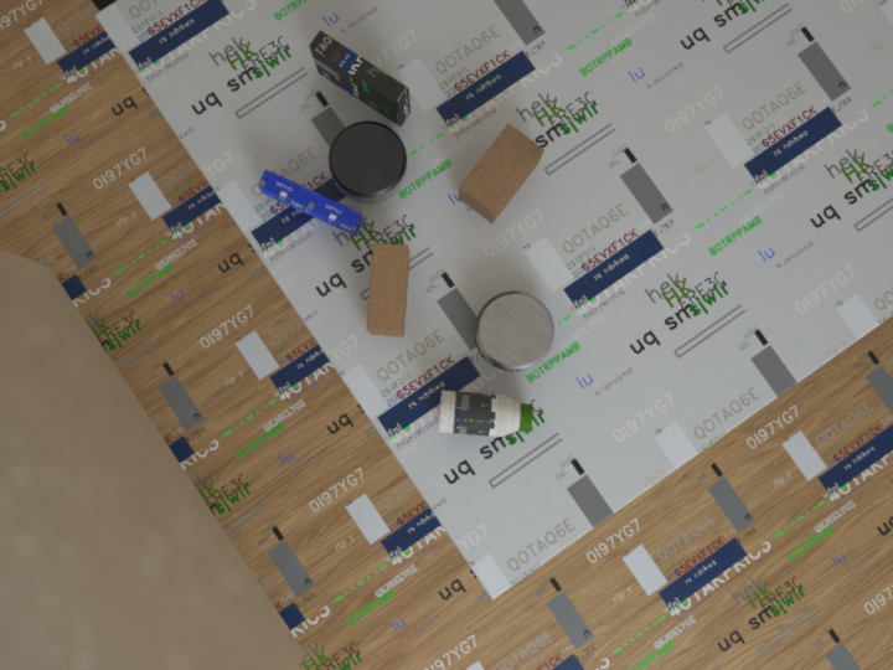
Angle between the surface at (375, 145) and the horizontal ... 0 deg
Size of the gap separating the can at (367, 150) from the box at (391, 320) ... 0.055 m
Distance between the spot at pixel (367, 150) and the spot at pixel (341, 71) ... 0.086 m
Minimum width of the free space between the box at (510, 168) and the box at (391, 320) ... 0.083 m
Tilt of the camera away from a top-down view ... 5 deg
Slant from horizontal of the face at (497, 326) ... 0 deg
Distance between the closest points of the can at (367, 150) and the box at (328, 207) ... 0.015 m
